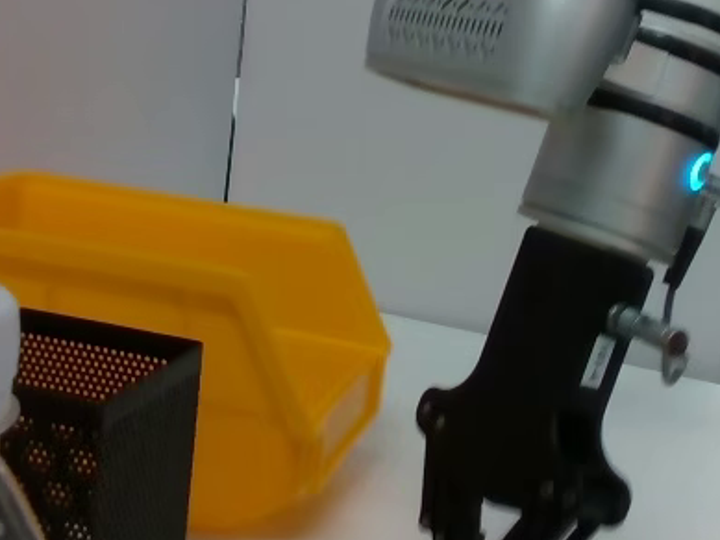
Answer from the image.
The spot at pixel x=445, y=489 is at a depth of 39.8 cm.
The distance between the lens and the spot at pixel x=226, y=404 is 45.7 cm.
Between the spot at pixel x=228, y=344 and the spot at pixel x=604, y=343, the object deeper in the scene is the spot at pixel x=228, y=344.
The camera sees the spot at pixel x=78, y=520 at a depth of 32.9 cm.
